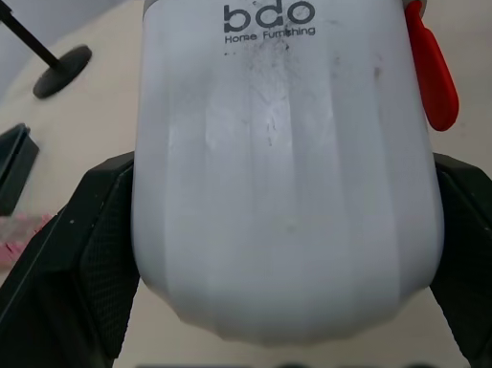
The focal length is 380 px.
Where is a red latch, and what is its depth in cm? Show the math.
Location: (433, 72)
Edges: (412, 2), (448, 128)
Span in pixels = √((448 - 412)² + (128 - 2)²) = 131 px
Actual span ≈ 3.2 cm
Distance from the camera = focal length × actual span / span in pixels = 380 × 3.2 / 131 = 9.3 cm
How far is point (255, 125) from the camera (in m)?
0.071
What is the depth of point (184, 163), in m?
0.072
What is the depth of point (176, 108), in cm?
7.6
